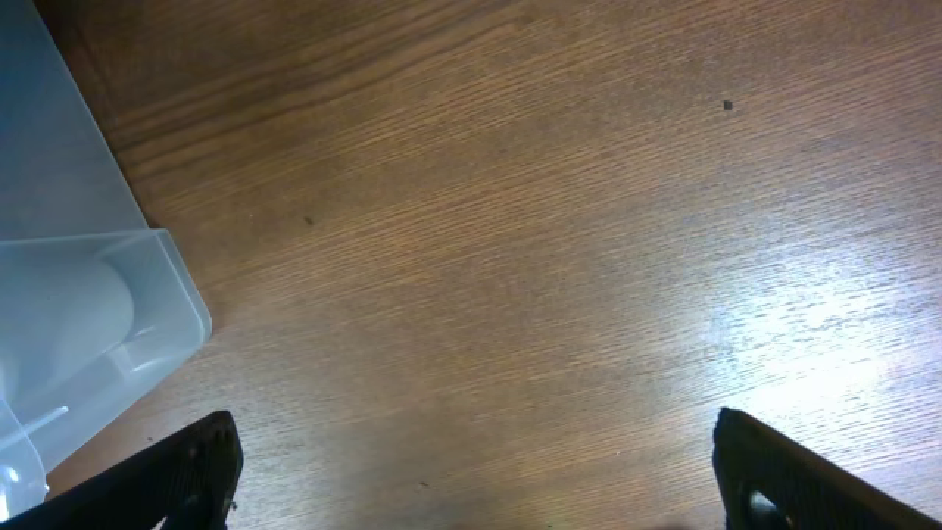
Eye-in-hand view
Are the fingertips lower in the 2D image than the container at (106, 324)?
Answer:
Yes.
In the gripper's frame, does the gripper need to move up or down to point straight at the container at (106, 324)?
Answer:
Shift down.
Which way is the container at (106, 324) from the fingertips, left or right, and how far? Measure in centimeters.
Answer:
Estimate: 18.7 cm to the left.
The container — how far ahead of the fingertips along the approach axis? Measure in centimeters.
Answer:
Still 13.6 cm.
